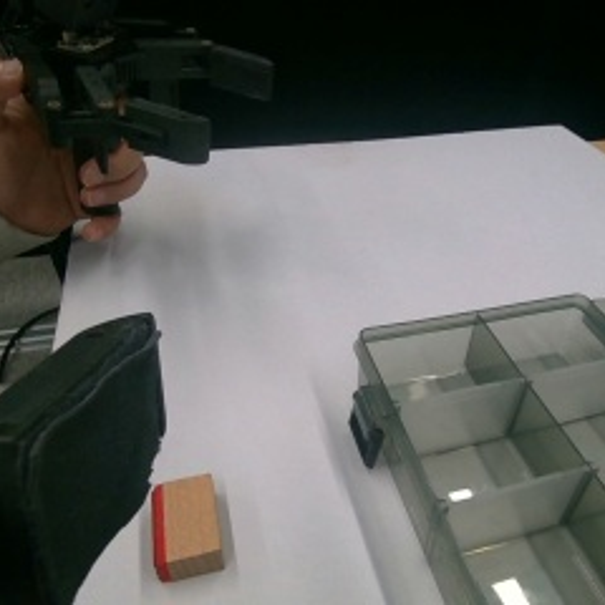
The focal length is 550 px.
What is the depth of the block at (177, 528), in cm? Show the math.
Real size ≈ 2.6 cm
Edges: (150, 534), (220, 521)
Size in the image = √((220 - 150)² + (534 - 521)²) = 71 px
Depth = focal length · real size / size in the image = 550 · 2.6 / 71 = 20.1 cm
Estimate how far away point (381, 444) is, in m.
0.25
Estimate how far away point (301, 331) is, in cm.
32.5
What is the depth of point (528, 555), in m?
0.22
